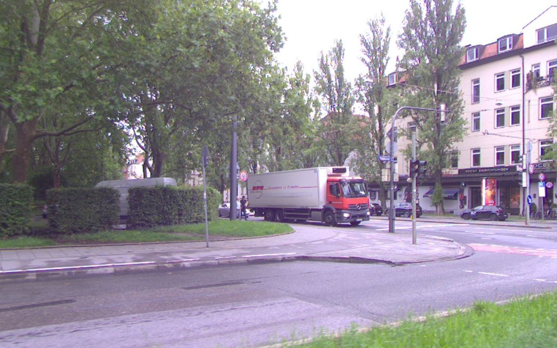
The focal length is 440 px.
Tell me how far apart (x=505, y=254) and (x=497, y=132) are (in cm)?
4641

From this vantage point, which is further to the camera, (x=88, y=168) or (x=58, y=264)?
(x=88, y=168)

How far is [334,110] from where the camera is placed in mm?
67742

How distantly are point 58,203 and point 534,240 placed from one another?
17.2m

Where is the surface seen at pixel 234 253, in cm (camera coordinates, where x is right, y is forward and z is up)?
(-116, 1114, -195)

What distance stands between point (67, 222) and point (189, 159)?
24.7 metres

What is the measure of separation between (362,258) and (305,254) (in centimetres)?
153

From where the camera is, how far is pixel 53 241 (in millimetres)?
11791

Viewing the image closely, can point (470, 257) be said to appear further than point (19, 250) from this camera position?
Yes

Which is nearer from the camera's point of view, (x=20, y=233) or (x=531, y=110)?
(x=20, y=233)

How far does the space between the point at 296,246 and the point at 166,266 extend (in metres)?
4.43

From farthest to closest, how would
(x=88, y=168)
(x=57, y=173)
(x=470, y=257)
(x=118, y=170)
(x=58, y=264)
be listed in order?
(x=118, y=170), (x=88, y=168), (x=57, y=173), (x=470, y=257), (x=58, y=264)

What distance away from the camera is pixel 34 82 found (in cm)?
1095

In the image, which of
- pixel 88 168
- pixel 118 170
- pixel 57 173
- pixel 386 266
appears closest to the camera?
pixel 386 266

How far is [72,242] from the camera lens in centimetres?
1186

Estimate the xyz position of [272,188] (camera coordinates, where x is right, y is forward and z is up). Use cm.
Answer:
(-52, 3273, -106)

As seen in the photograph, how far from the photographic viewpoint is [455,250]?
13441 millimetres

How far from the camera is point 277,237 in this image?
1524 centimetres

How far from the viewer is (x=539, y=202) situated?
50100 millimetres

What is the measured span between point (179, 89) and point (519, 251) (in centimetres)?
1078

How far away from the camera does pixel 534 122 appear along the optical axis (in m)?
49.3

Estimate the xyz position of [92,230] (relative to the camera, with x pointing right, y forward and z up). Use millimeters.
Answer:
(-6577, 14889, -1919)

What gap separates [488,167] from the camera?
5350 cm
